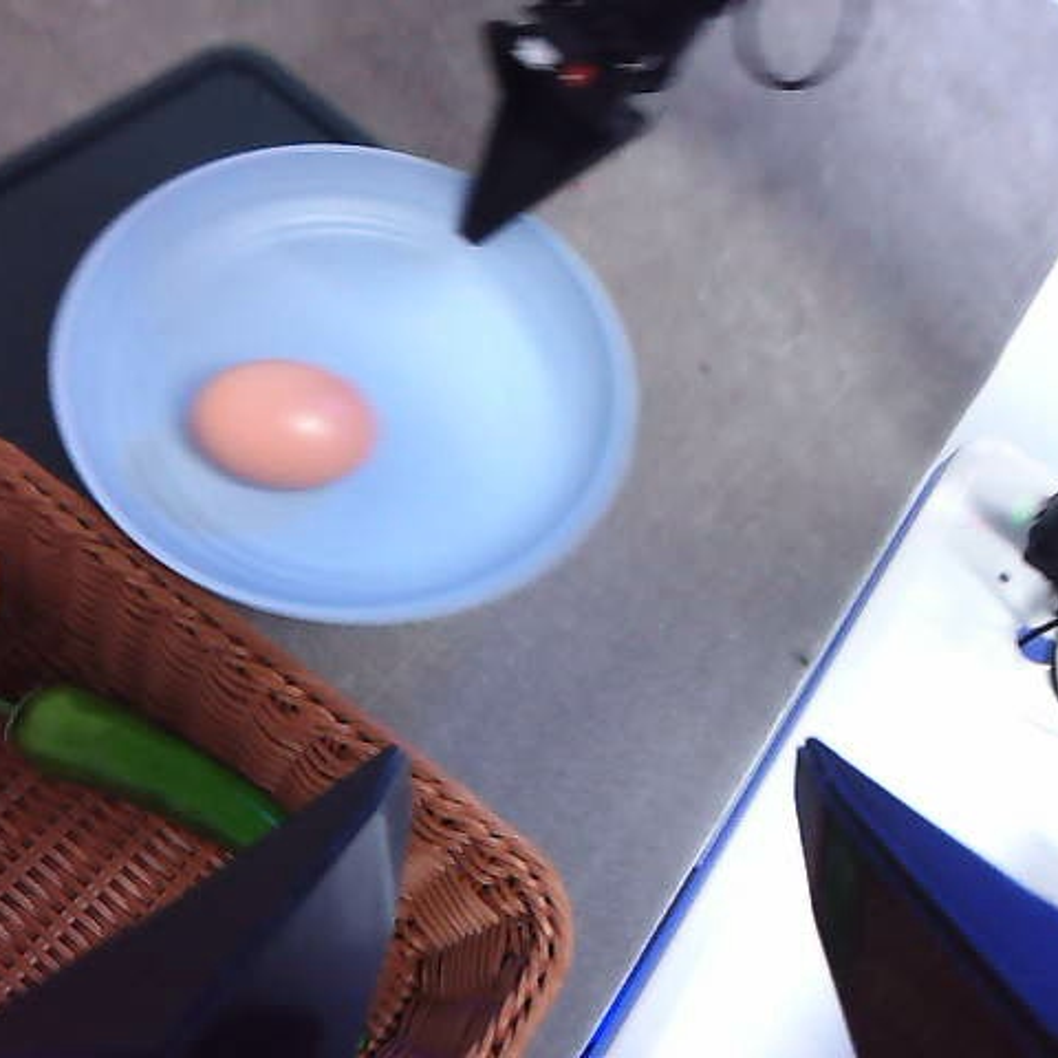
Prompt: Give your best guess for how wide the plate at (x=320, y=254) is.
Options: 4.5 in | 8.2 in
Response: 8.2 in

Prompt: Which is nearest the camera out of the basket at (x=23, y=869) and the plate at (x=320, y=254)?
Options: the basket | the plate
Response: the basket

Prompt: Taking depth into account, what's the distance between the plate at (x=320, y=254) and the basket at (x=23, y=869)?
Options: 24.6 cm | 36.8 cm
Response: 24.6 cm

